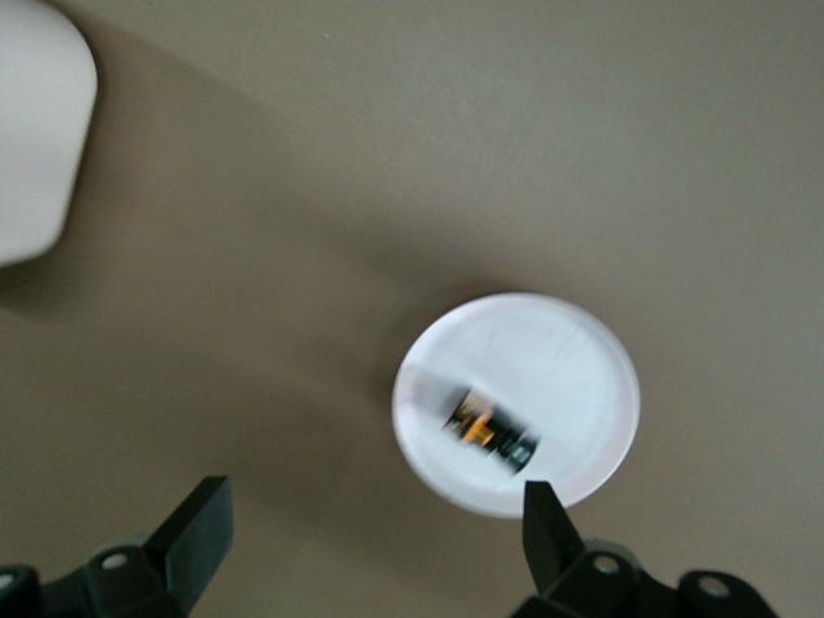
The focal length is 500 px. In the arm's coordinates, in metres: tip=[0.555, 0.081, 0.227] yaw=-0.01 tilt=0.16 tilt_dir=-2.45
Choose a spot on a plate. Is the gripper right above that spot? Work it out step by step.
Plate: at (567, 348)
Where the gripper would land: (434, 326)
Error right in the image ≈ 0.101 m
Error up in the image ≈ -0.019 m
Image right, in the arm's axes = (cos(yaw), sin(yaw)) = (cos(-0.01), sin(-0.01)) = (1.000, -0.010)
Image up, in the arm's axes = (-sin(yaw), cos(yaw)) = (0.010, 1.000)
Move = error right · image right + error up · image up = 0.101 · (1.000, -0.010) + (-0.019) · (0.010, 1.000) = (0.101, -0.020) m
Target = tip + move = (0.555, 0.081) + (0.101, -0.020) = (0.656, 0.061) m
Length of the move = √(0.101² + (-0.020)²) = 0.103 m
Lined up (within 0.02 m)? 0.103 ≥ 0.02, so no
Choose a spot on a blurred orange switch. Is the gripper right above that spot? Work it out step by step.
Blurred orange switch: at (491, 431)
Where the gripper would land: (434, 326)
Error right in the image ≈ 0.044 m
Error up in the image ≈ -0.076 m
Image right, in the arm's axes = (cos(yaw), sin(yaw)) = (cos(-0.01), sin(-0.01)) = (1.000, -0.010)
Image up, in the arm's axes = (-sin(yaw), cos(yaw)) = (0.010, 1.000)
Move = error right · image right + error up · image up = 0.044 · (1.000, -0.010) + (-0.076) · (0.010, 1.000) = (0.043, -0.076) m
Target = tip + move = (0.555, 0.081) + (0.043, -0.076) = (0.598, 0.005) m
Length of the move = √(0.043² + (-0.076)²) = 0.087 m
Lined up (within 0.02 m)? 0.087 ≥ 0.02, so no
